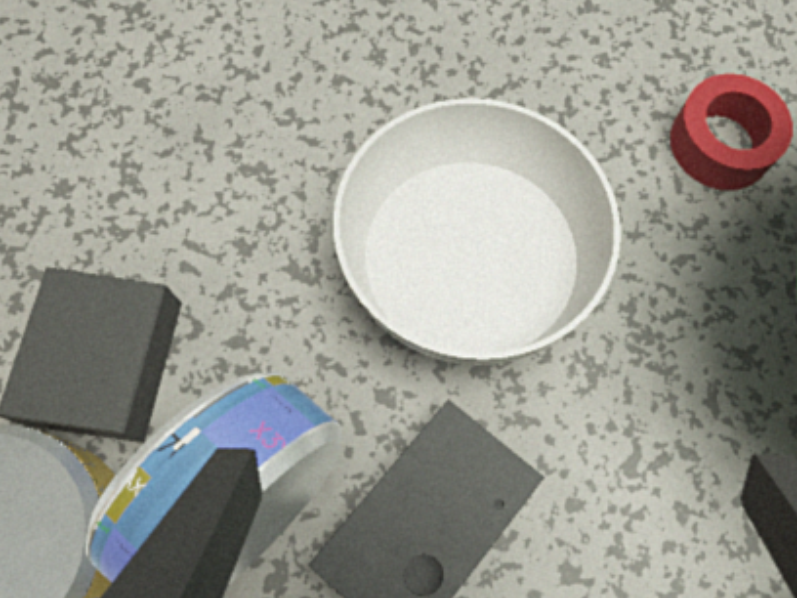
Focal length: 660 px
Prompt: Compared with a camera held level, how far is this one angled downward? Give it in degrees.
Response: 68

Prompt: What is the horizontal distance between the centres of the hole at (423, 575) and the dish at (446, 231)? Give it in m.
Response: 0.138

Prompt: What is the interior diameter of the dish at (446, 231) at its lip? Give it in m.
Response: 0.111

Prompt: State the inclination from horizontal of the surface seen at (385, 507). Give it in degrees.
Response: 0

